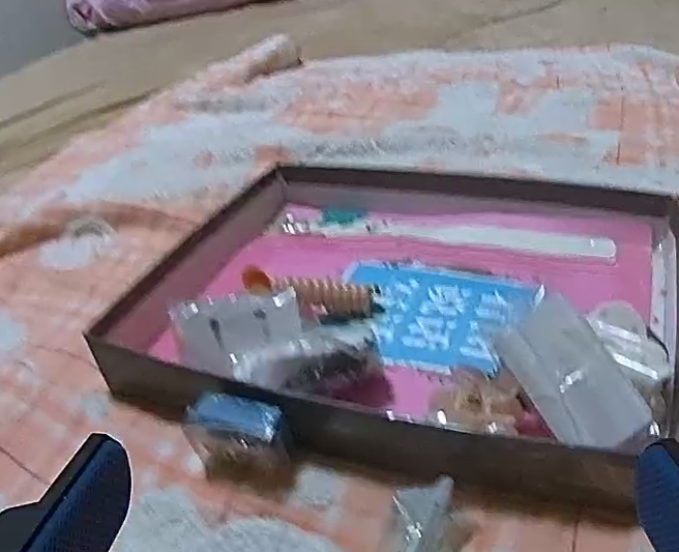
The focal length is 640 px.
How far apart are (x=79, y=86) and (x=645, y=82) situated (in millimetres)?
984

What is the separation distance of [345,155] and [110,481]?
493 millimetres

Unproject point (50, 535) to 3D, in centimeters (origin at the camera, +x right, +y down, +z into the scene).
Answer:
(-4.5, 4.0, 8.5)

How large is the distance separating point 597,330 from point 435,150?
1.040ft

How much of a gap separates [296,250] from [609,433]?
0.266 meters

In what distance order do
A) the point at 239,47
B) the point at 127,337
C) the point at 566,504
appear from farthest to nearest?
1. the point at 239,47
2. the point at 127,337
3. the point at 566,504

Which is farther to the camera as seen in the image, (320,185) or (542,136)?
(542,136)

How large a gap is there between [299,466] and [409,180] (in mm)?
242

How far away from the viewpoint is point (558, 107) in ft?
2.051

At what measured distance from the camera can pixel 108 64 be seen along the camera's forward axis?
1.240 meters

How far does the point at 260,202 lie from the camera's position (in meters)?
0.479

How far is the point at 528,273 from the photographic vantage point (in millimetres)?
383

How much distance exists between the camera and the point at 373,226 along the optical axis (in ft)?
1.515

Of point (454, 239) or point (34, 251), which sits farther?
point (34, 251)

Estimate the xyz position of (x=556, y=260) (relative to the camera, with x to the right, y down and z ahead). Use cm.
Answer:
(13.9, -1.0, 39.1)

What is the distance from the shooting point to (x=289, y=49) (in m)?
0.889

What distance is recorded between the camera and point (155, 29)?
1.505 meters

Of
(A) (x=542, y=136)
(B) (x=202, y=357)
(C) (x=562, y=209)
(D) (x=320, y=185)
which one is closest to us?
(B) (x=202, y=357)

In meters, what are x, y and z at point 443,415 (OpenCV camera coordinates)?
(0.044, 0.060, 0.267)

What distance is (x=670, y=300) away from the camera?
331 millimetres

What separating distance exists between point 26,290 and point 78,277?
52 millimetres

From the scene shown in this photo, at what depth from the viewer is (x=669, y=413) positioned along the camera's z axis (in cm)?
24.3

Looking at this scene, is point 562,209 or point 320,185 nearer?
point 562,209
